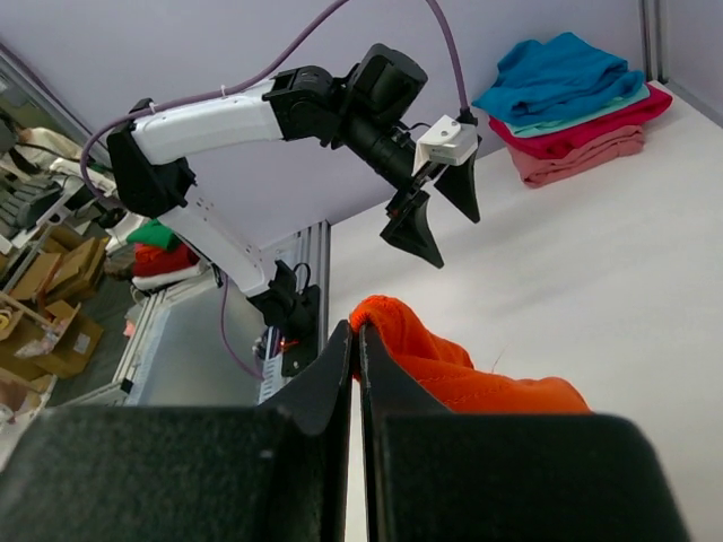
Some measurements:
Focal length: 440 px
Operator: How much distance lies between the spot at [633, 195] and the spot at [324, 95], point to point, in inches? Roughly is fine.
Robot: About 19in, straight-line.
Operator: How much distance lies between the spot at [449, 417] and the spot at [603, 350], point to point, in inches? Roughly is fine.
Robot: About 23in, straight-line.
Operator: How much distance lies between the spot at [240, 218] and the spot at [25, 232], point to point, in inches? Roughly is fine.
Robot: About 16in, straight-line.
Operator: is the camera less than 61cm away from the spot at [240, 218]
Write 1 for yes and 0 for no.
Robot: 0
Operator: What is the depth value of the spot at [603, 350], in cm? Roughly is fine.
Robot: Maybe 54cm.
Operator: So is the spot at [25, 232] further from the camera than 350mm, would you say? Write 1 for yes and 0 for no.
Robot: 1
